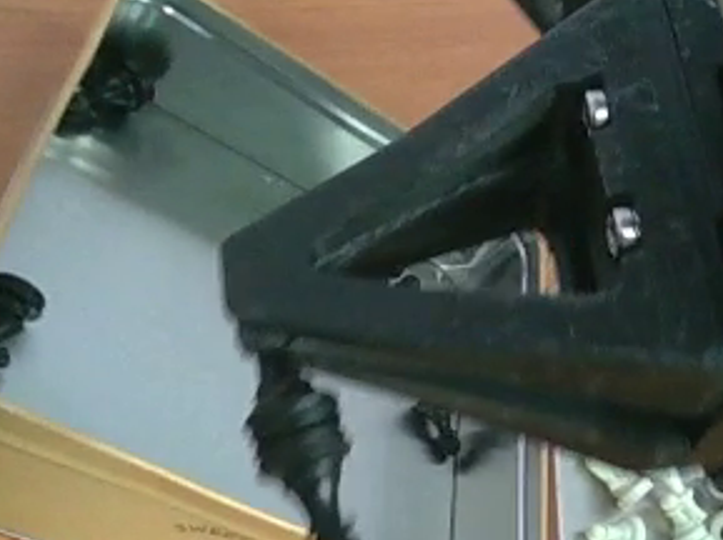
pixel column 83, row 536 depth value	0.261 m
distance from pixel column 701, row 96 to pixel column 414, row 443	0.239 m
depth at pixel column 306, row 33	0.483 m
pixel column 414, row 443 camera depth	0.366 m
measured depth of pixel column 701, row 96	0.148 m
